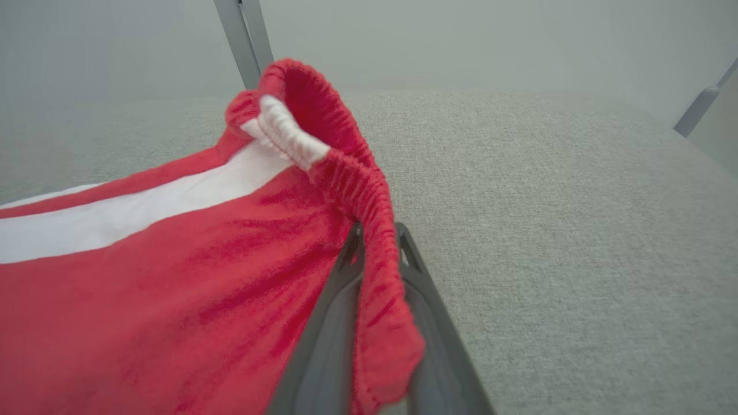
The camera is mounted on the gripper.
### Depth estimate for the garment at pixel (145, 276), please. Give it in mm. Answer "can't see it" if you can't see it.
133 mm.

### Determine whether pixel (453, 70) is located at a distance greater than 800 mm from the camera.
No.

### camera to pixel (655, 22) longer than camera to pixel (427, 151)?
Yes.

